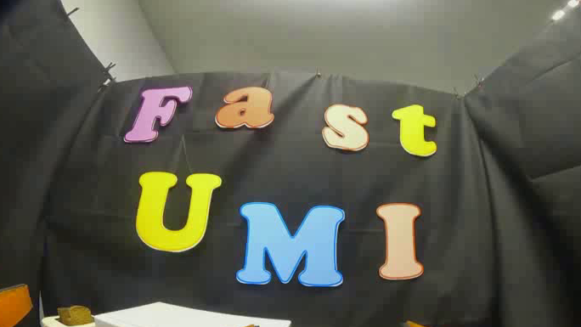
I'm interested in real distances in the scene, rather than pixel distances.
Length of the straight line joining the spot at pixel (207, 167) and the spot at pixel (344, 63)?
2.030 m

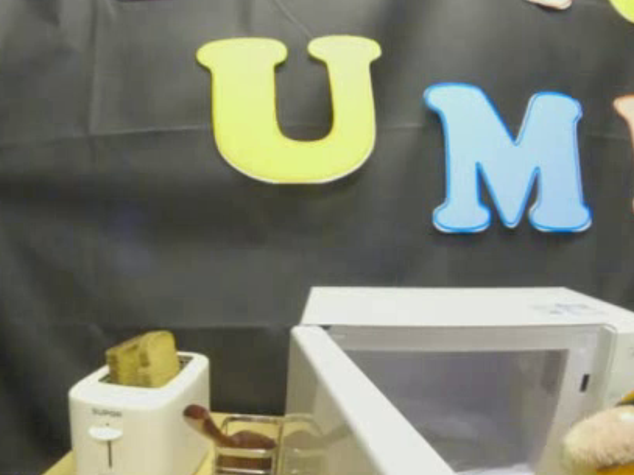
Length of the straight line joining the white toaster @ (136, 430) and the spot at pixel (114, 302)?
0.433 m

